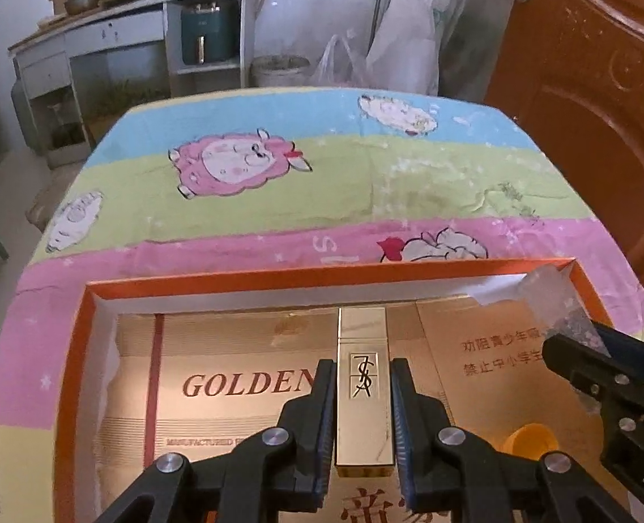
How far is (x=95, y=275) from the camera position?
0.663 feet

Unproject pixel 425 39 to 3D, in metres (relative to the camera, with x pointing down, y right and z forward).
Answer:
(-0.794, 0.338, 1.012)

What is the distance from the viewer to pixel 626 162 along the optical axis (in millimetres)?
409

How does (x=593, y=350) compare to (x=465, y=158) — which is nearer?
(x=593, y=350)

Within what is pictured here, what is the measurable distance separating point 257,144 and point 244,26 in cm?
119.6

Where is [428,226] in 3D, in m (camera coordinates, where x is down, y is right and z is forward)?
(-0.026, 0.077, 0.244)

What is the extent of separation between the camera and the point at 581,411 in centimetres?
14.5

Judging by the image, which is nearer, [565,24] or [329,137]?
[329,137]

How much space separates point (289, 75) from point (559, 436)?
1606 mm

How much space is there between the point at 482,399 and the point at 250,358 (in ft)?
0.397

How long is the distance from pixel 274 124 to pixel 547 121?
61.7cm

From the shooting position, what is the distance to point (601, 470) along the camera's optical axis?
119 mm

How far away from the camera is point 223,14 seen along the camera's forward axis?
114.5cm

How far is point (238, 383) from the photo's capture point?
0.160 meters

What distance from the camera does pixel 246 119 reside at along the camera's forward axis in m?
0.347

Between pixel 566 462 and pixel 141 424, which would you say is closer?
pixel 566 462

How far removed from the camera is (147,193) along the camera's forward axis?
10.26 inches

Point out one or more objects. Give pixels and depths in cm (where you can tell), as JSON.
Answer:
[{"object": "yellow cap", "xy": [530, 442], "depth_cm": 12.9}, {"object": "sheep-print cloth", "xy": [312, 179], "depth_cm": 27.6}, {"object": "gold lipstick case", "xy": [363, 382], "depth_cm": 10.8}, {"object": "orange box", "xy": [68, 365]}]
